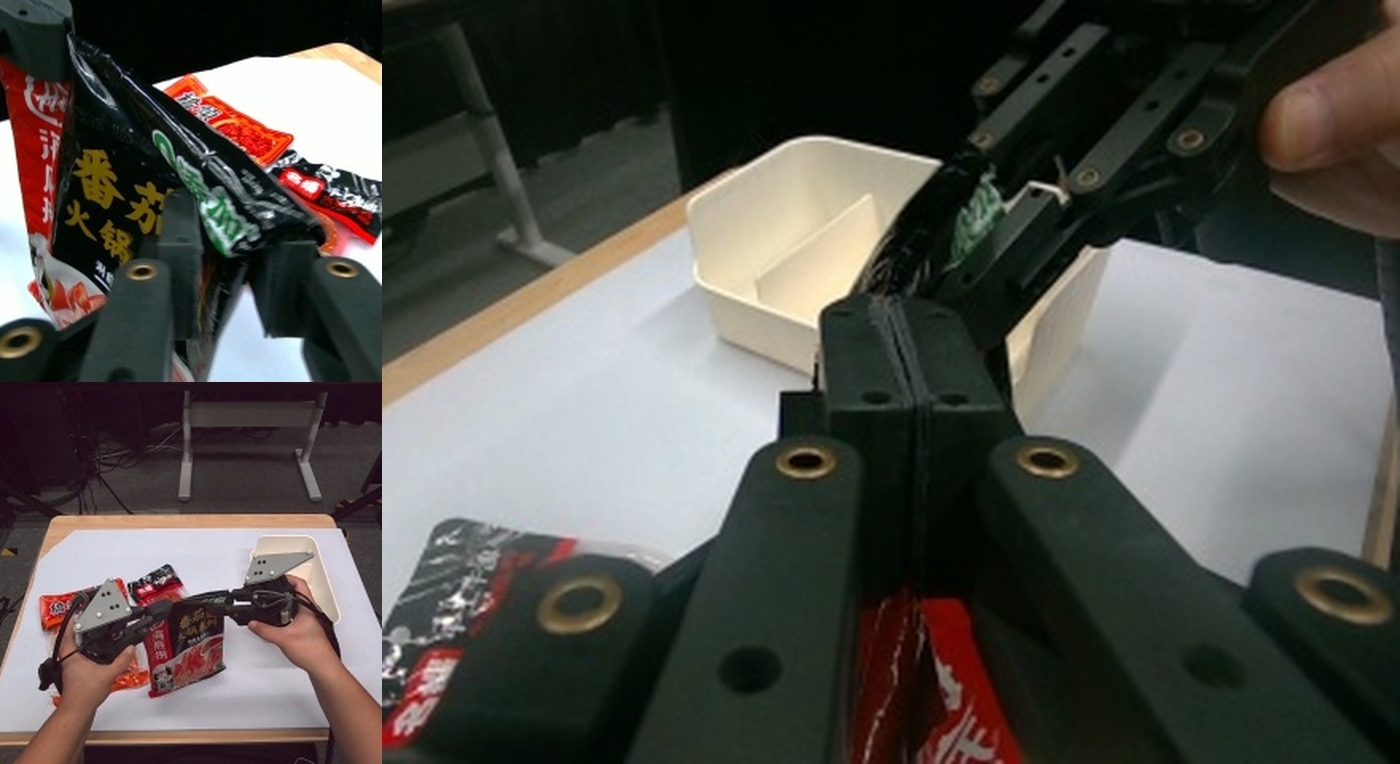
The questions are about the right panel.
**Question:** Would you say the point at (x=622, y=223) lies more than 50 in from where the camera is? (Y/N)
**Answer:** Y

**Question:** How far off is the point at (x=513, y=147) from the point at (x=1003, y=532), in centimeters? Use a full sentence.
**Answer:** Going straight from the point at (x=1003, y=532) to the point at (x=513, y=147) covers 255.1 cm.

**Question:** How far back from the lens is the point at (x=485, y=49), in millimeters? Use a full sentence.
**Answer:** From the viewpoint of this photo, the point at (x=485, y=49) is 1972 mm away.

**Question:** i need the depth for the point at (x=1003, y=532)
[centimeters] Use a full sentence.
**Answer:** Measured from the camera, the point at (x=1003, y=532) is 7.5 cm away.

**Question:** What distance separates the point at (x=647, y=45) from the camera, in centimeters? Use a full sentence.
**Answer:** Seen from the camera, the point at (x=647, y=45) lies at a depth of 242.4 cm.

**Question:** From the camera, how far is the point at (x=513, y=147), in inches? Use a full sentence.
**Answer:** The camera sees the point at (x=513, y=147) at a depth of 85.0 in.

